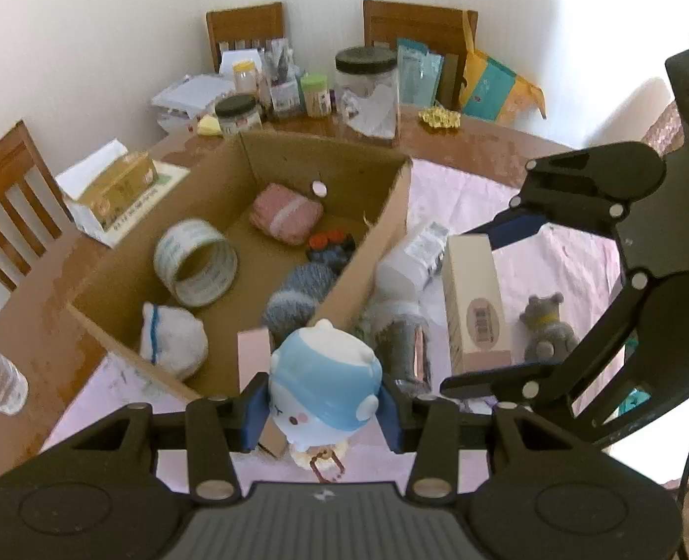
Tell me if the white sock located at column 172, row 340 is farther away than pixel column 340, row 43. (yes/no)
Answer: No.
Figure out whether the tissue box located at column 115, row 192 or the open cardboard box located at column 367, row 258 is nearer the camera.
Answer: The open cardboard box.
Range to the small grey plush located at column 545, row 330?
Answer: 29.2 centimetres.
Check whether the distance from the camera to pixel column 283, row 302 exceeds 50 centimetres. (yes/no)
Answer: No.
